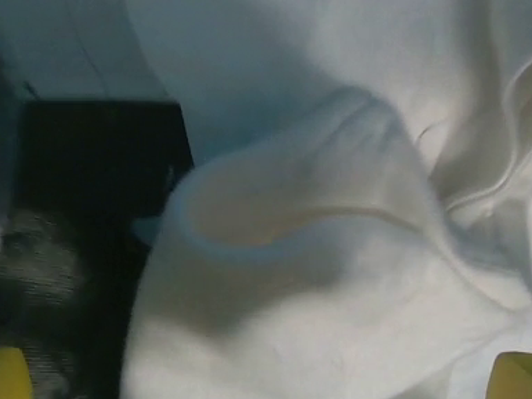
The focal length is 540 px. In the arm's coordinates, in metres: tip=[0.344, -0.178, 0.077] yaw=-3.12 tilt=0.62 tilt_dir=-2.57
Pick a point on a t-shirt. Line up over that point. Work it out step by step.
T-shirt: pixel (333, 264)
Where the gripper would land: (212, 340)
Offset right in the image ~ 0.023 m
Offset up in the image ~ 0.014 m
Image right, in the arm's axes = (cos(yaw), sin(yaw)) = (cos(-3.12), sin(-3.12)) = (-1.000, -0.022)
Image up, in the arm's axes = (-sin(yaw), cos(yaw)) = (0.022, -1.000)
Move = offset right * image right + offset up * image up = 0.023 * (-1.000, -0.022) + 0.014 * (0.022, -1.000) = (-0.023, -0.015) m
New position = tip + move = (0.344, -0.178) + (-0.023, -0.015) = (0.321, -0.193) m
Distance to move = sqrt((-0.023)**2 + (-0.015)**2) = 0.027 m
Lined up already (within 0.02 m)? 0.027 >= 0.02, so no
